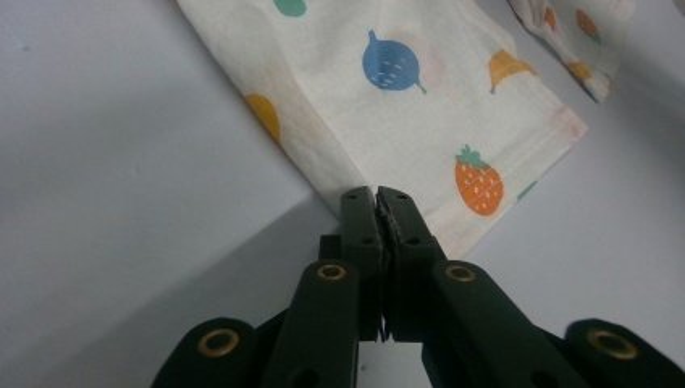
1. What is the distance between the camera and the point at 273,230 in inches? Roughly is fine.
4
2. Estimate the camera's range to the point at 113,204. (Unit: inches) Roughly is fine.
3
3. The point at 188,29 further away than the point at 71,278? Answer yes or no.
yes
4. Checking: how far is the point at 496,83 from my camera right now in inches? Roughly is fine.
7
5. Camera distance of the point at 28,39 in inches? Roughly is fine.
4
6. What distance is the point at 378,133 from the camera at in inches? Roughly is fine.
5
7. Compute the norm of the vector from the point at 496,83 to the point at 188,29. (Unit: inches) Roughly is fine.
5
